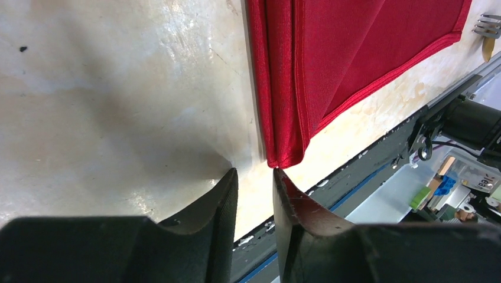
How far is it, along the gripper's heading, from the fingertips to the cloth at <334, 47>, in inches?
1.9 in.
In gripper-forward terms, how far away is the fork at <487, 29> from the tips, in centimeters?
21.4 cm.
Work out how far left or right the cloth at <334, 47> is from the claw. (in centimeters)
Right: 4.4 cm.
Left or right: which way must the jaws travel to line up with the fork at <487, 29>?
Right.
